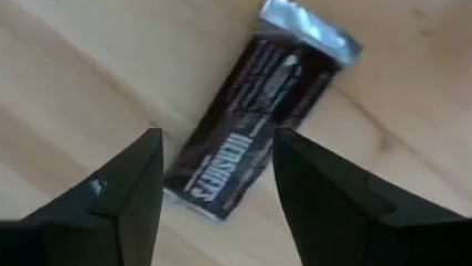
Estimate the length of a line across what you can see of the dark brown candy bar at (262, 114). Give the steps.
True span ≈ 8.0 cm
Edge pixels: (205, 214), (317, 19)
Span in pixels = √((317 − 205)² + (214 − 19)²) = 225 px
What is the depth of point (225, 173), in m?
0.128
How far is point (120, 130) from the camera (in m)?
0.144
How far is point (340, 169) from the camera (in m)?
0.080
